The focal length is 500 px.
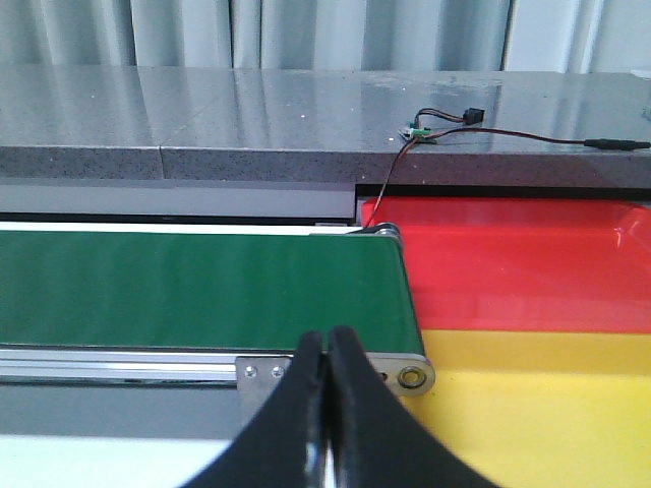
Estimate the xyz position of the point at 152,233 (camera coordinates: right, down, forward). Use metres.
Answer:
(-0.152, 0.000, 0.430)

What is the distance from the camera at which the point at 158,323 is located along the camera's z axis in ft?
1.044

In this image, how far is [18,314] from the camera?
1.069ft

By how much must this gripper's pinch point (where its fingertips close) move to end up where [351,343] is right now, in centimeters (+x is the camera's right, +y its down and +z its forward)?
(0.4, -0.9, -1.3)

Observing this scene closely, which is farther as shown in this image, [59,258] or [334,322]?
[59,258]

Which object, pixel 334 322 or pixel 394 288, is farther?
pixel 394 288

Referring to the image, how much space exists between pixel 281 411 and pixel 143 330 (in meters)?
0.258

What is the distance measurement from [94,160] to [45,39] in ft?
2.365

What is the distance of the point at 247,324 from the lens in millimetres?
318

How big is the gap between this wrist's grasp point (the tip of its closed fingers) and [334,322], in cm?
20.4

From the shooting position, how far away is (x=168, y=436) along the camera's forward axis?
1.076 ft

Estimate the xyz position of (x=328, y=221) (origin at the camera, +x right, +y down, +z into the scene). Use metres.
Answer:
(-0.001, -0.015, 0.619)

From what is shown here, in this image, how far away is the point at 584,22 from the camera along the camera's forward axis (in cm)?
103.3

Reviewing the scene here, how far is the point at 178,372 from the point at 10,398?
0.113 m

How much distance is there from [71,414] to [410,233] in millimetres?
385

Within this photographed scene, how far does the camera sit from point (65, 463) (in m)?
0.310

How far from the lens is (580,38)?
1045 millimetres

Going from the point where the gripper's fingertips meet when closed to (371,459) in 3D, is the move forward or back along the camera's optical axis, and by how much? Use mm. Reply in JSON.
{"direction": "back", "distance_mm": 51}

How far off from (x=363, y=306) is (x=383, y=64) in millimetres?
908

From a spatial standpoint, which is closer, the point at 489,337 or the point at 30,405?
the point at 30,405

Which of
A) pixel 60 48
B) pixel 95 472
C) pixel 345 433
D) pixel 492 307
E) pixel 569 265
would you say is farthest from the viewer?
pixel 60 48

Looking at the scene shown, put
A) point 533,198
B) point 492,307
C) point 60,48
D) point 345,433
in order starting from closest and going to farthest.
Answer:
point 345,433, point 492,307, point 533,198, point 60,48

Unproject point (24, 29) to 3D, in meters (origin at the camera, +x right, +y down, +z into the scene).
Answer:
(-0.672, -0.450, 1.110)

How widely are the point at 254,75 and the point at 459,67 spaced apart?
45.7 cm

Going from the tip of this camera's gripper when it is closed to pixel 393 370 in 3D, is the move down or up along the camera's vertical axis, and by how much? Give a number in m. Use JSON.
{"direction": "down", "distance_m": 0.048}

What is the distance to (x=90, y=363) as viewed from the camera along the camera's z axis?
29.8 cm

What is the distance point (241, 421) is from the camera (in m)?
0.313
